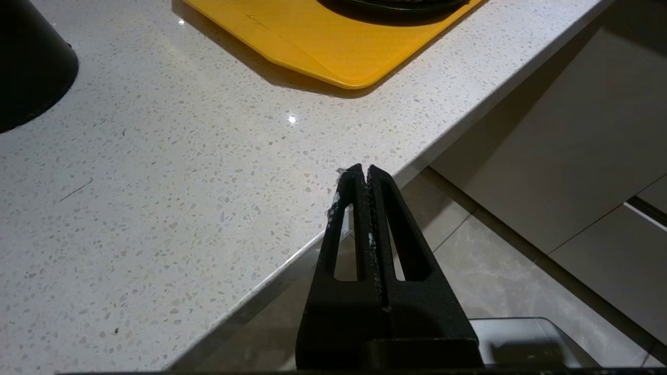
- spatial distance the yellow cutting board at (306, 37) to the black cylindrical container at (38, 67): 23 centimeters
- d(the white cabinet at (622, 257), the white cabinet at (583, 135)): 33 centimeters
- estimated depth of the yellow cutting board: 33 centimeters
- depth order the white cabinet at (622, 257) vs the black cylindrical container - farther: The white cabinet
